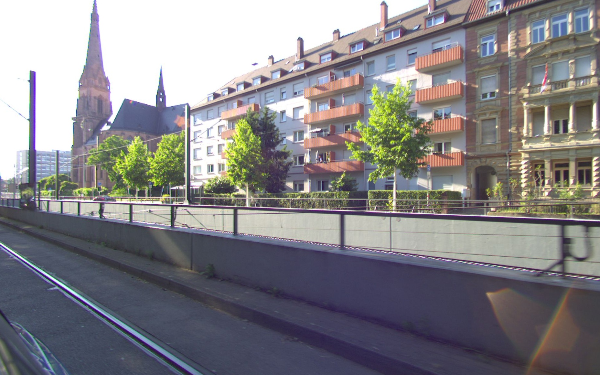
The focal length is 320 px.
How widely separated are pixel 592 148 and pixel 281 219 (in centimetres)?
2069

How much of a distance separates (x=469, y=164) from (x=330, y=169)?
13449 millimetres

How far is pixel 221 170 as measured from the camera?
49.9 meters

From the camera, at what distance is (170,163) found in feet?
132

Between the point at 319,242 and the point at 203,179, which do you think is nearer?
the point at 319,242

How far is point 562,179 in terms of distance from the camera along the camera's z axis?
23297mm

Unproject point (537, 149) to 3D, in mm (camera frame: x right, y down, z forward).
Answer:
(16431, -2544, 22563)

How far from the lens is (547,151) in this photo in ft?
73.0

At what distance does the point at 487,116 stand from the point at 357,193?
12018 mm

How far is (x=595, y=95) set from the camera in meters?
20.8

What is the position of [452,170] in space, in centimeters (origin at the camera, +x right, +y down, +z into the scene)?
(1314, -142, 2798)

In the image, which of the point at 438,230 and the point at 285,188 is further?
the point at 285,188

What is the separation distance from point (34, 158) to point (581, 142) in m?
31.2

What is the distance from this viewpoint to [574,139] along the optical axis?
2133cm

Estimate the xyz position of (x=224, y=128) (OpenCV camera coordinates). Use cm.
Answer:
(-1145, -875, 4869)

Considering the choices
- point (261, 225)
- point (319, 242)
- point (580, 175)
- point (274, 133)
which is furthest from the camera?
point (274, 133)

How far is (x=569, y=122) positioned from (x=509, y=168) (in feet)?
15.2

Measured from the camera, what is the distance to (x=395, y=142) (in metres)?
19.7

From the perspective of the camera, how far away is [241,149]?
102 ft

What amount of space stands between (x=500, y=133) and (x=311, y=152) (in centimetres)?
1901

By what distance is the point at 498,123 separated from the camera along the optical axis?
25779mm

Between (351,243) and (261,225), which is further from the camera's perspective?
(261,225)

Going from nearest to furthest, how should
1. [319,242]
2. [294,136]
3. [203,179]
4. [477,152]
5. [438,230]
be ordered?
[438,230], [319,242], [477,152], [294,136], [203,179]
